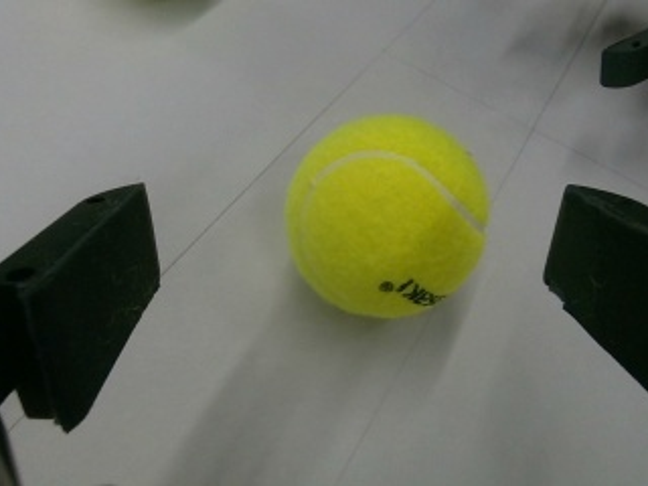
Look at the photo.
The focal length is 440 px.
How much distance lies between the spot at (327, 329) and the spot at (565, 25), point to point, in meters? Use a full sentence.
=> As the crow flies, the spot at (327, 329) to the spot at (565, 25) is 0.265 m.
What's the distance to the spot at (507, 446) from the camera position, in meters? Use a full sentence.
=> From where the picture was taken, the spot at (507, 446) is about 0.148 m away.
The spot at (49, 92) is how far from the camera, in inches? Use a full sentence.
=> The spot at (49, 92) sits 8.0 in from the camera.
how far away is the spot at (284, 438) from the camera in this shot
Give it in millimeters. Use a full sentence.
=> The range from the camera to the spot at (284, 438) is 141 mm.
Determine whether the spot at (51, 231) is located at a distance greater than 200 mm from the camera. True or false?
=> false
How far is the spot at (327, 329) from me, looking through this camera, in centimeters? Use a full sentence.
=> The spot at (327, 329) lies at roughly 16.2 cm from the camera.
